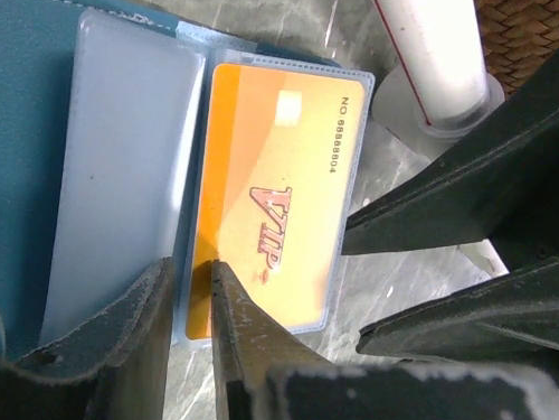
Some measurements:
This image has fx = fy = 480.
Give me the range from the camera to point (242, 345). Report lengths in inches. approximately 3.2 in
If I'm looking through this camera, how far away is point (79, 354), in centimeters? approximately 7.3 cm
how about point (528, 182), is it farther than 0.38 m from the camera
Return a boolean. false
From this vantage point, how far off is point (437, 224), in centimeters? approximately 19.8 cm
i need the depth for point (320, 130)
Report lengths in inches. approximately 6.3 in
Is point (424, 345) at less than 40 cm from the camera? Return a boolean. true
